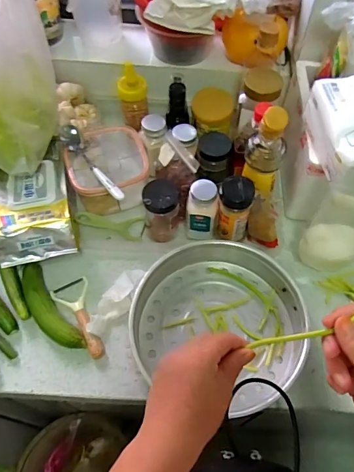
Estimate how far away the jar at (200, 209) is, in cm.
66.9
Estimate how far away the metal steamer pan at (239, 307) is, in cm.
59.5
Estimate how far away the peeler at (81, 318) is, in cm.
61.1
